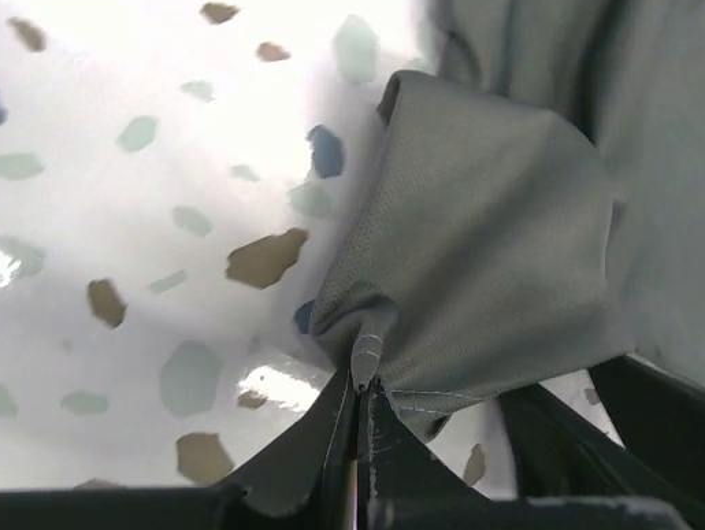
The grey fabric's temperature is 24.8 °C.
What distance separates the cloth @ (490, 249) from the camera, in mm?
179
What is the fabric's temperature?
24.8 °C
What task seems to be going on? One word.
Folding
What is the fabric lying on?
The fabric is lying on a white surface with coloured chips.
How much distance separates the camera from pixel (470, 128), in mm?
176
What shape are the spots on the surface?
They are irregular, angular chips.
